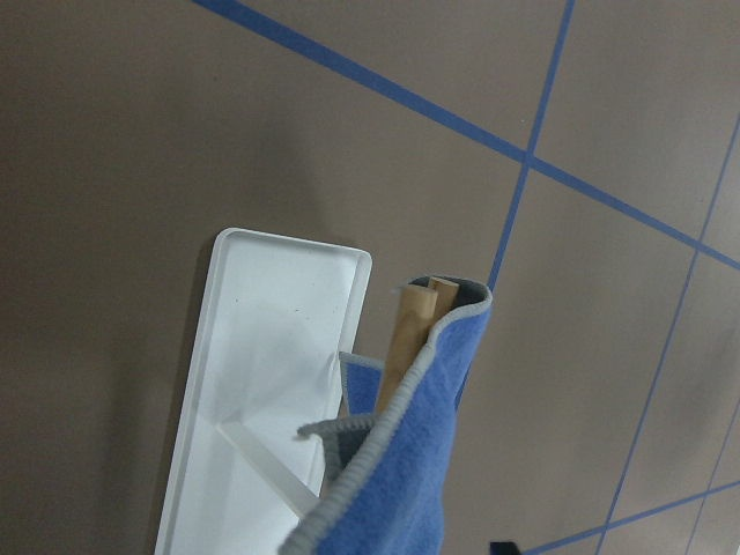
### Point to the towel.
399,463

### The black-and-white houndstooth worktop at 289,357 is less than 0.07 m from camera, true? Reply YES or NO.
no black-and-white houndstooth worktop in view

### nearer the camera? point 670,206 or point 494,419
point 494,419

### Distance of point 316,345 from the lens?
0.353 m

